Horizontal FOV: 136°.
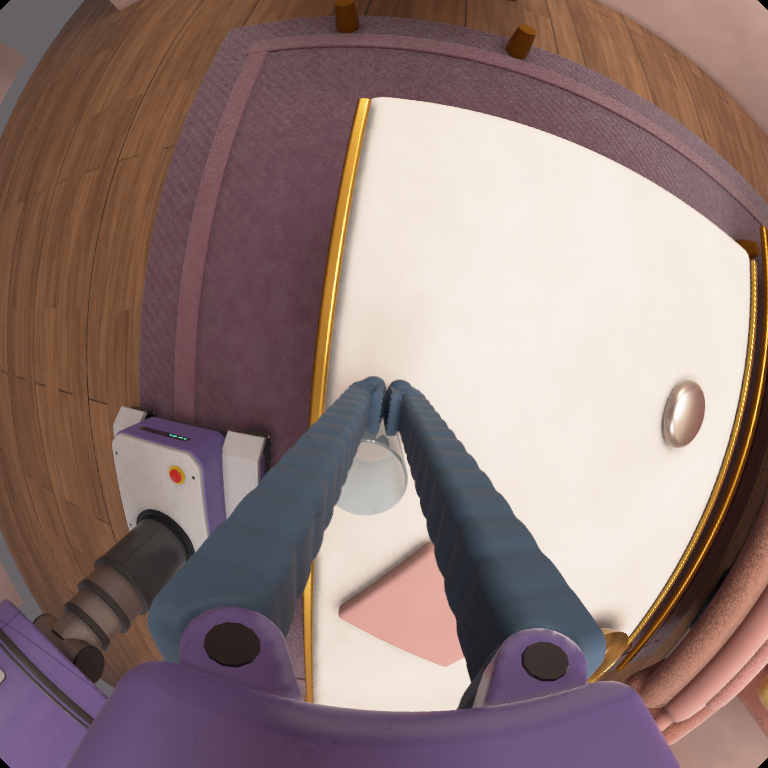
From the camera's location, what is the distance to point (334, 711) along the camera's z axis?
0.080 feet

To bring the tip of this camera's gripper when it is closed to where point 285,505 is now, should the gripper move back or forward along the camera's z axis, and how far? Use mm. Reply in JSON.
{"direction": "back", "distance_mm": 215}

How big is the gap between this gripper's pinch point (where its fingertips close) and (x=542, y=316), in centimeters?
22.4

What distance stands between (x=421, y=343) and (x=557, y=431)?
0.216 meters

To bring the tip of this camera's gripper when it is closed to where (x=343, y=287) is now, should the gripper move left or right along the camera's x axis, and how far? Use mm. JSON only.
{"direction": "left", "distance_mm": 47}

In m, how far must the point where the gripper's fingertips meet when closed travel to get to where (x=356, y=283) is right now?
0.145

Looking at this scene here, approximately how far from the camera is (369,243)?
344mm

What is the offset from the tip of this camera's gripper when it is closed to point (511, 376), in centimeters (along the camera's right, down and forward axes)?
(15.3, -2.8, 6.6)

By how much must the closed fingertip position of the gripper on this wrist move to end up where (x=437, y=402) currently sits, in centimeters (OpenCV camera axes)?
(6.2, 0.2, 7.2)

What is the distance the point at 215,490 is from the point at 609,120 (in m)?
1.670

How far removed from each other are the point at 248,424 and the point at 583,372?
803mm

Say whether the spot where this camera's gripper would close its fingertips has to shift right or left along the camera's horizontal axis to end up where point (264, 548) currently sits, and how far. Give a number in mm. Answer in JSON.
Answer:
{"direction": "left", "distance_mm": 29}

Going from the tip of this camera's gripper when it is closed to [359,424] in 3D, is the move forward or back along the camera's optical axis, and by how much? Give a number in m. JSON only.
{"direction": "back", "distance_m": 0.102}

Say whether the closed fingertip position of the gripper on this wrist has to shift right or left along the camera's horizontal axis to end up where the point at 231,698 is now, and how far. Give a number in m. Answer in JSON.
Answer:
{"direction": "left", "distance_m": 0.019}

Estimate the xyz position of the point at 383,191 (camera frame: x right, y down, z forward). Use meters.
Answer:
(-0.001, -0.225, 0.332)

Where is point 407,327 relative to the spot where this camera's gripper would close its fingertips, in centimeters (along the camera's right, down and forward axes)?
(2.6, -8.3, 5.8)

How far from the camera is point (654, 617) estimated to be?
1.037 metres

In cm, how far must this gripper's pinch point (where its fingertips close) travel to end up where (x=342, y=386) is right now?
8.7

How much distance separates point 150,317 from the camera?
2.583 ft

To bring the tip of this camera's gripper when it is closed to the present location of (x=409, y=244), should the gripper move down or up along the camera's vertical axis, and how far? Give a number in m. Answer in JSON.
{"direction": "up", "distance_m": 0.178}
